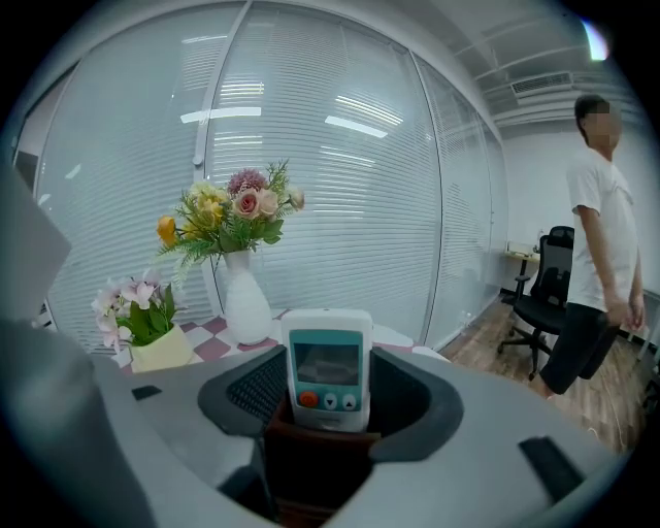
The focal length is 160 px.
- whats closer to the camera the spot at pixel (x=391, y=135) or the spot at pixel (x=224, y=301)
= spot at pixel (x=224, y=301)
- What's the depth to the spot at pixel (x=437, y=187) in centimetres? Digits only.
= 67.5
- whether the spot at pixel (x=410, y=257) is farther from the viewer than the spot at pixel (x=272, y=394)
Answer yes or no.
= yes
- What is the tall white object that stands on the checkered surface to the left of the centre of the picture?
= It is a vase.
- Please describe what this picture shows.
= The picture shows a gripper around a white handheld device with a screen and buttons, with flowers on a checkered surface behind it and a person standing near an office chair in a room with glass partitions and blinds.
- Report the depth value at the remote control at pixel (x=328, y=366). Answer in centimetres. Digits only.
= 9.2
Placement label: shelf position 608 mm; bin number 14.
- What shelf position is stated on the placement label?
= The stated shelf position is 608 mm.
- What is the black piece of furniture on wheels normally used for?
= It is normally used for sitting at a desk.
